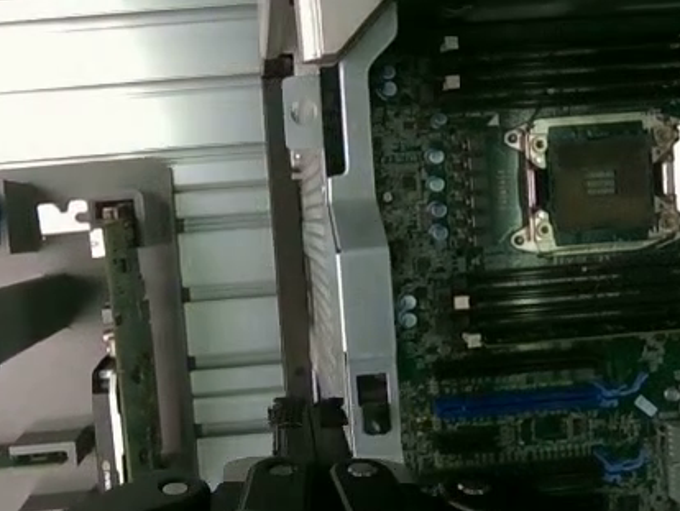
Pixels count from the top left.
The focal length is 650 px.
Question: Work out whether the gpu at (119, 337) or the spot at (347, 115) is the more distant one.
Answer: The gpu at (119, 337) is further away.

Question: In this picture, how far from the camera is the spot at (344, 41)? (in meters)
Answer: It's 0.205 meters away.

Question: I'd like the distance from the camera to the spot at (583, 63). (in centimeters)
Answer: Depth: 36.5 centimeters.

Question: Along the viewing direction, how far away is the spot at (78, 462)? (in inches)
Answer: It's about 13.5 inches away.

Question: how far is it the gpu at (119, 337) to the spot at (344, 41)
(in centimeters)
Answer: I'd say 16.7 centimeters.

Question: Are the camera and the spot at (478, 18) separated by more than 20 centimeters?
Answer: yep

